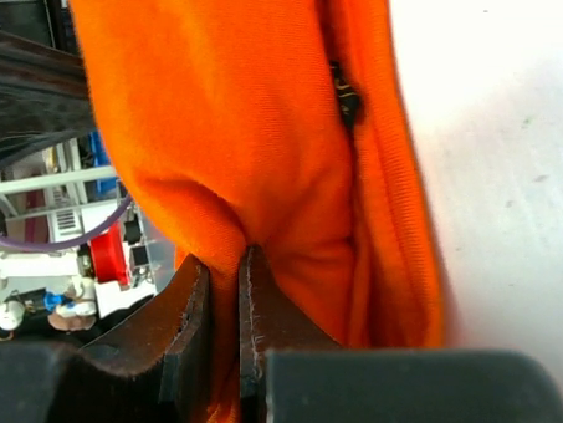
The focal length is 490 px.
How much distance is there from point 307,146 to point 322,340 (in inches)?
2.53

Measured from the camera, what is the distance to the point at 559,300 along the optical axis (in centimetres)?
8.7

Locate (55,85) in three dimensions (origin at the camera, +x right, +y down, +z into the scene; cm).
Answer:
(-6.2, -3.4, 12.8)

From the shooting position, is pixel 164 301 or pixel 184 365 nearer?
pixel 184 365

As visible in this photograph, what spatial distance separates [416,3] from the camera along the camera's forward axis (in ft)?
0.34

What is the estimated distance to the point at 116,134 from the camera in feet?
0.40

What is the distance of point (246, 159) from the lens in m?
0.12

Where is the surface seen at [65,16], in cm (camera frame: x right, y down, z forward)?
(-15.1, -13.6, 32.7)

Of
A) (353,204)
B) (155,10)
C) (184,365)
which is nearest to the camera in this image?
(184,365)

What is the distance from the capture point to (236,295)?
11.5cm

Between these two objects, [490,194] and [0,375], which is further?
[490,194]

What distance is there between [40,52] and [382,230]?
4.14 inches

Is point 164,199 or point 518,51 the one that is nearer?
point 518,51

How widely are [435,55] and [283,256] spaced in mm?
67

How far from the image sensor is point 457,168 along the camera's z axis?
0.10m

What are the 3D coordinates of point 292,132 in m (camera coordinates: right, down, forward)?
(0.003, -0.021, 0.128)

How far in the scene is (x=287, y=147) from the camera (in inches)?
5.05

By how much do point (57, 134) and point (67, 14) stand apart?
23.4 centimetres

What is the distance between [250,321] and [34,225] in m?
2.67

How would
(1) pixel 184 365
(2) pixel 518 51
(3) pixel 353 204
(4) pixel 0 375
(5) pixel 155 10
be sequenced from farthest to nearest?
(3) pixel 353 204 → (5) pixel 155 10 → (2) pixel 518 51 → (1) pixel 184 365 → (4) pixel 0 375

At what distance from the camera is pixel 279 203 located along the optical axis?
0.13 metres

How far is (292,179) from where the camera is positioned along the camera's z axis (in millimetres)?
132

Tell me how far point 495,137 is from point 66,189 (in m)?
2.59
